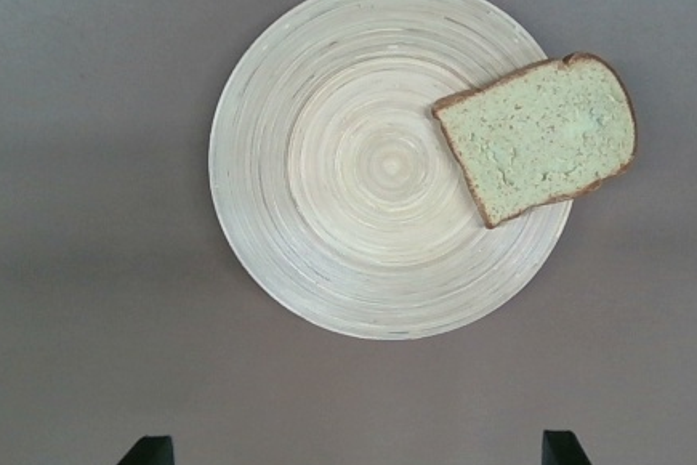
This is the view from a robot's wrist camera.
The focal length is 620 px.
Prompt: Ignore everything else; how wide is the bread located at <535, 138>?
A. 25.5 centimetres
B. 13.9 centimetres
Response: B. 13.9 centimetres

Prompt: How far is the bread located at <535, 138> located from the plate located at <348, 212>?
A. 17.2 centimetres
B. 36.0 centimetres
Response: A. 17.2 centimetres

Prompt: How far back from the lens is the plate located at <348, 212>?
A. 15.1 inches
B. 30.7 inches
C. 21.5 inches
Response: C. 21.5 inches

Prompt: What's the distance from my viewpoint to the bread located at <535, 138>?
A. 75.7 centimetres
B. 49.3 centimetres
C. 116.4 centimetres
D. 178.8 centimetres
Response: B. 49.3 centimetres

